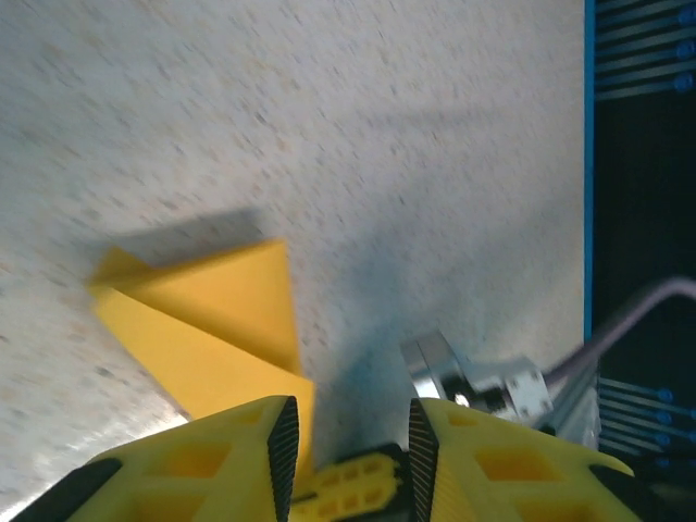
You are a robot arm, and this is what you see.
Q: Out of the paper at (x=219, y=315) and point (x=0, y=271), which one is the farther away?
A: The paper at (x=219, y=315).
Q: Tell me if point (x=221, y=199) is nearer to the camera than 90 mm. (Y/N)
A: N.
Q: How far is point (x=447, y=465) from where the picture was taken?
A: 6.2 cm.
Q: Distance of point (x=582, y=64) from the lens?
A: 51.3 cm.
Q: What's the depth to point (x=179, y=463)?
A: 6.8 cm.
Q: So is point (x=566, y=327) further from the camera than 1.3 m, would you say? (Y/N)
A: N.
